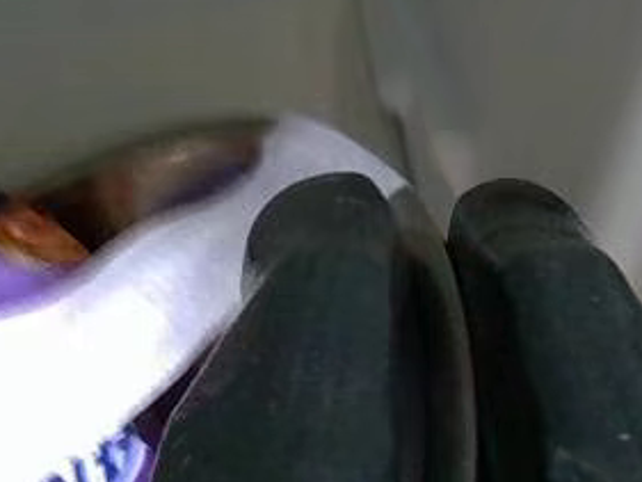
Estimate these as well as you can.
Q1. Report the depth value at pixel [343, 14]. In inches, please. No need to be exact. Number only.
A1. 18

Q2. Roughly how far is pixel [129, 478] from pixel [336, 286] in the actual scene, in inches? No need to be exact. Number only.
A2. 2

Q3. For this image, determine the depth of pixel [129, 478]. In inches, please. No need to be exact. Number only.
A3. 5

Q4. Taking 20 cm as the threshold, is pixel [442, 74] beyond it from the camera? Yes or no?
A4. Yes.

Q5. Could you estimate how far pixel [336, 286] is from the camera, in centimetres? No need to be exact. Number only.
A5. 7

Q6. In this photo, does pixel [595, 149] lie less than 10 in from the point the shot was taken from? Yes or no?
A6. Yes.

